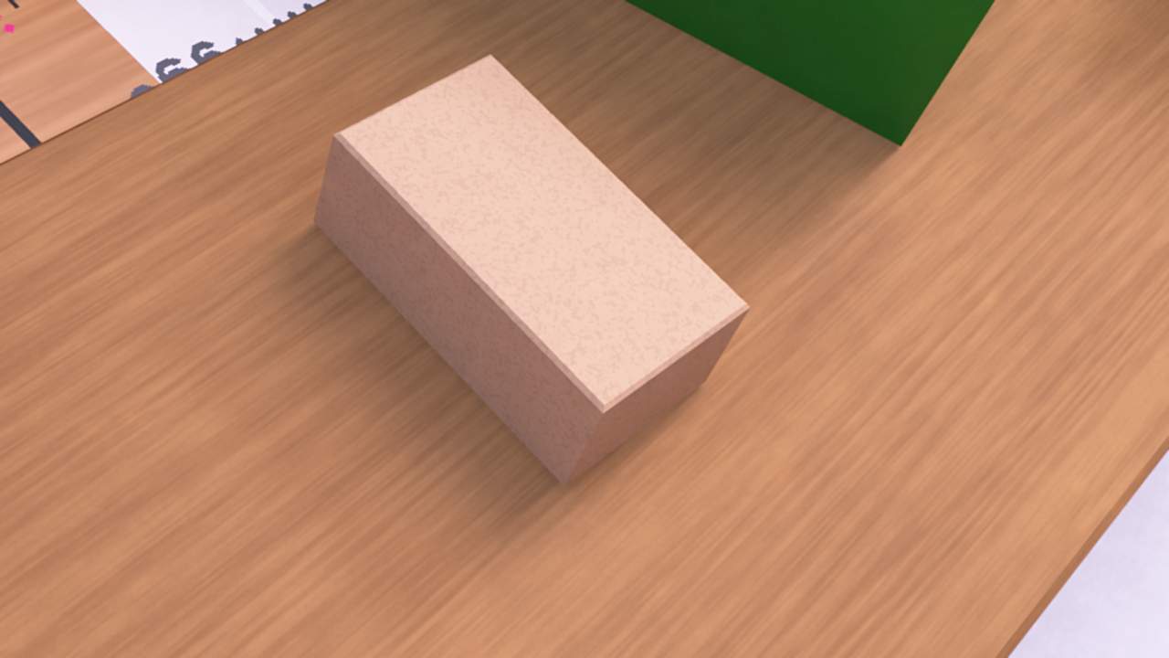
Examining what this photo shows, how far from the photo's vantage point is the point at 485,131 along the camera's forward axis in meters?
0.300

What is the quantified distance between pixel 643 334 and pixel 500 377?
0.086ft

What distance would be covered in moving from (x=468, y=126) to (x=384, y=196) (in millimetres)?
22

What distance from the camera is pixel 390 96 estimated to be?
33.4cm

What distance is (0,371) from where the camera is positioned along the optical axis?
276 millimetres

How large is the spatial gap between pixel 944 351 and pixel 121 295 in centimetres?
15.9

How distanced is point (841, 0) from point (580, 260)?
95mm

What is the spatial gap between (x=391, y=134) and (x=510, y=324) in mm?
42

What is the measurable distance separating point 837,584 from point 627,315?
6.2cm

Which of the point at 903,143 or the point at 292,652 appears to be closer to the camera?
the point at 292,652

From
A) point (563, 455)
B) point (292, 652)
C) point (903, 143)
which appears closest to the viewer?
point (292, 652)

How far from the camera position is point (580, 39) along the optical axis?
358 millimetres

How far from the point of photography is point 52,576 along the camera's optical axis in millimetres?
258

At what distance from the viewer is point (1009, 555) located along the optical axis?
0.311 metres

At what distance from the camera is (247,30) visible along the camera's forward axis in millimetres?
332

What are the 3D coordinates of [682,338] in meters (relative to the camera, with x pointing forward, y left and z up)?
(0.285, -0.017, -0.002)

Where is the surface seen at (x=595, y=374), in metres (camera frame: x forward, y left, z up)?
(0.276, -0.002, -0.007)

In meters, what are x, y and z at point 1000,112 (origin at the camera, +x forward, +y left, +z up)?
(0.381, -0.095, 0.049)

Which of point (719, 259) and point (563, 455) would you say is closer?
point (563, 455)

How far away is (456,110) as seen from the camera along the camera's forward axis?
0.301 m

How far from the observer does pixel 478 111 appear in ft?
0.991

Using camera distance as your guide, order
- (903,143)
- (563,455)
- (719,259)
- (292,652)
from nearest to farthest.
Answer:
(292,652) < (563,455) < (719,259) < (903,143)
